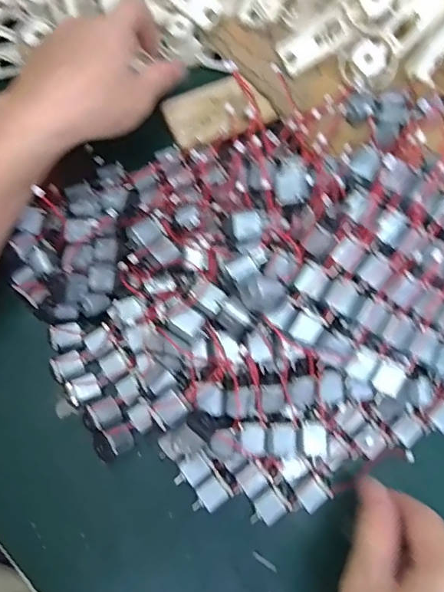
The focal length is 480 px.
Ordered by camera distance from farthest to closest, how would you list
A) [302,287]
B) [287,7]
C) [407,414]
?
[287,7] → [407,414] → [302,287]

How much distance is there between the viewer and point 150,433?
32.6cm

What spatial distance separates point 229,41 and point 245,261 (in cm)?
22.5

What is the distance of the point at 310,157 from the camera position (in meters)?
0.303

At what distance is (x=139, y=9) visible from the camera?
0.337 metres

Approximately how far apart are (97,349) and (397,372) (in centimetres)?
19.5

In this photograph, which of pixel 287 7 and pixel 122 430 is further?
pixel 287 7

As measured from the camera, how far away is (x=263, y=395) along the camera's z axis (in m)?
0.297

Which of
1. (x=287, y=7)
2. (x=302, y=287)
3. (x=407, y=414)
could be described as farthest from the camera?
(x=287, y=7)

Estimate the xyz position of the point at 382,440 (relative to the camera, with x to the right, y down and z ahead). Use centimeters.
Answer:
(10.6, 9.5, 31.4)

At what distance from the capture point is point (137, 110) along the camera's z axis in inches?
12.88

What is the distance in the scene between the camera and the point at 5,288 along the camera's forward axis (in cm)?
34.2

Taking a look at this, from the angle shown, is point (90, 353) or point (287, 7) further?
point (287, 7)

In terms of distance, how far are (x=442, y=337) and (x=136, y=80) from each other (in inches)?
10.25

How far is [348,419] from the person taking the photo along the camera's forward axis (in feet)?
1.049

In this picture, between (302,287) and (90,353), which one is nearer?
(302,287)

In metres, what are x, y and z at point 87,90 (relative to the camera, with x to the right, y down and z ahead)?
(-0.081, -0.124, 0.291)

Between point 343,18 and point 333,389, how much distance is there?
0.889 ft

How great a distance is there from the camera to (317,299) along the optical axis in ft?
0.937

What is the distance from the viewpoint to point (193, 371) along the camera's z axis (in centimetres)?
29.3

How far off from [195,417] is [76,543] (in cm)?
12.6

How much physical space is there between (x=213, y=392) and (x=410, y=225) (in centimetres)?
15.6

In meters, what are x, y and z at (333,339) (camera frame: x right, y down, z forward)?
(0.066, 0.026, 0.283)
